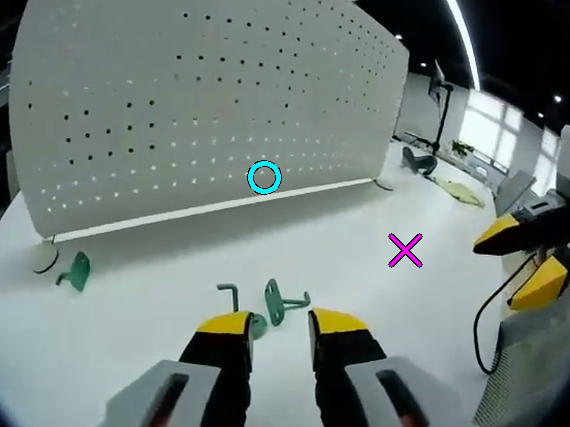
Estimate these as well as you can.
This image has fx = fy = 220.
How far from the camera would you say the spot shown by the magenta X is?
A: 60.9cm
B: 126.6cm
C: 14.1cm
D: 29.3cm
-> D
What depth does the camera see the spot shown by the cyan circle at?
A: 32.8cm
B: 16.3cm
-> A
